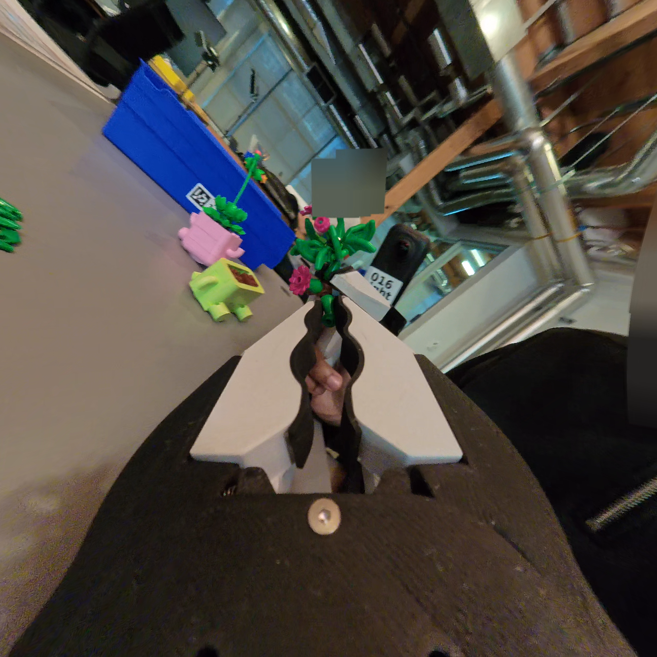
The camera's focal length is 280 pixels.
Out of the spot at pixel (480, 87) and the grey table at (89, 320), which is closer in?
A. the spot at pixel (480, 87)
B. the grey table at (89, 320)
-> B.
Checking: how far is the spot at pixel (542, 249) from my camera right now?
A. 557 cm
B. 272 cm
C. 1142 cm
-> B.
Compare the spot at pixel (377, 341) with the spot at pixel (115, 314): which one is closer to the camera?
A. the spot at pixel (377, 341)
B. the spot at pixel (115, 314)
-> A.
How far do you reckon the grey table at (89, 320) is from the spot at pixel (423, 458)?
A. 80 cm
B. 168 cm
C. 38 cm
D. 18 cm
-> D.
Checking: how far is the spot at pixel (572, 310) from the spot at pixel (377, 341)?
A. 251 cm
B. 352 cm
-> B.
